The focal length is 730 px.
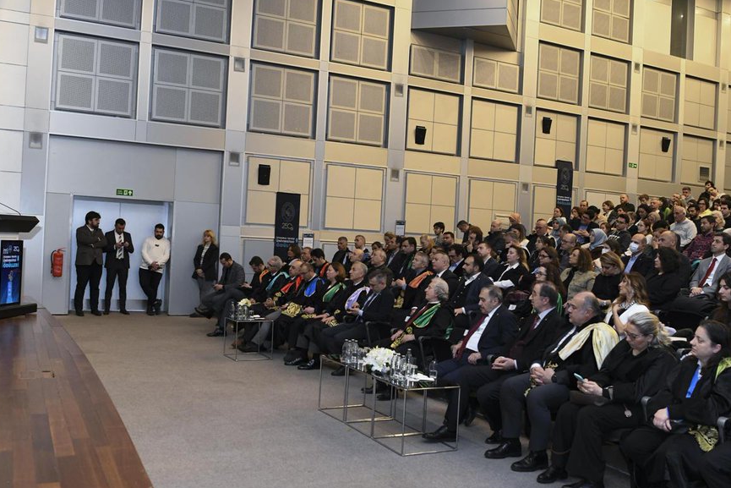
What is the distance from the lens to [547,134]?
52.2 feet

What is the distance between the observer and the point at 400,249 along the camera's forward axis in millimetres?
11174

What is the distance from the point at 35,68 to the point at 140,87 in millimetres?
1614

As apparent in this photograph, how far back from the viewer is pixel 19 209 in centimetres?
1160

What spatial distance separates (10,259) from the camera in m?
8.05

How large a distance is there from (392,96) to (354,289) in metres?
6.73

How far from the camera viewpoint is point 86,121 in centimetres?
1196

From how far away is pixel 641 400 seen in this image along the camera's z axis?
4.14 m

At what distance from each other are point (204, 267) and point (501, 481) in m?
8.93

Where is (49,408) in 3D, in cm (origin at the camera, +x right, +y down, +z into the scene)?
(-204, 106, 471)

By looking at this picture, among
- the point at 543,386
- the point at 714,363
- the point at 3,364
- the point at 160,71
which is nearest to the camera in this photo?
the point at 714,363

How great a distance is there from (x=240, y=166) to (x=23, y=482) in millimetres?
9928

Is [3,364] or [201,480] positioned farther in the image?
[3,364]

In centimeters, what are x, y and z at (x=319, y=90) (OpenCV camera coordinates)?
(-87, -288, 1362)

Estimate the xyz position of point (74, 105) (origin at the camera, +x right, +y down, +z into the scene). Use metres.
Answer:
(-4.77, -2.27, 11.99)

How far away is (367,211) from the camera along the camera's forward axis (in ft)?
46.4

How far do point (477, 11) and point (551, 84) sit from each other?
9.54ft

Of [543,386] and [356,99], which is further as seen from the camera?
[356,99]

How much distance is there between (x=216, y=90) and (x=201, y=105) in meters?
0.38

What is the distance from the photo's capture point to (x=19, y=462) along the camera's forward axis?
3.71 m

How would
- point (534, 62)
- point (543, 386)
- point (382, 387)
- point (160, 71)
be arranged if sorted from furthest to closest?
point (534, 62)
point (160, 71)
point (382, 387)
point (543, 386)

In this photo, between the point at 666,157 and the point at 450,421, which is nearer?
the point at 450,421

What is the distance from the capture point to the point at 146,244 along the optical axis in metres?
12.4
